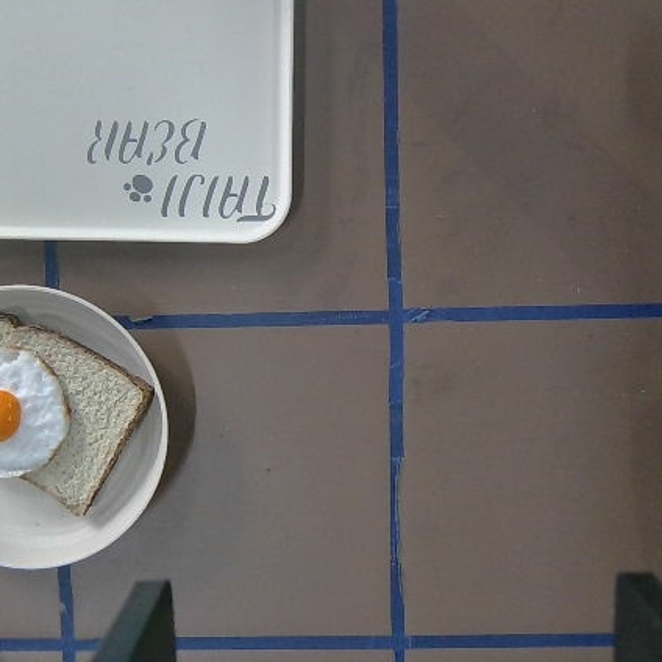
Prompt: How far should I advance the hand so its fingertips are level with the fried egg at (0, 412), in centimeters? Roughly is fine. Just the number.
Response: 33

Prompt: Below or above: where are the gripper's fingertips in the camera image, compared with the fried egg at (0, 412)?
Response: below

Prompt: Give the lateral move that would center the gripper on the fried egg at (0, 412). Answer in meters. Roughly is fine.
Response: left 0.24

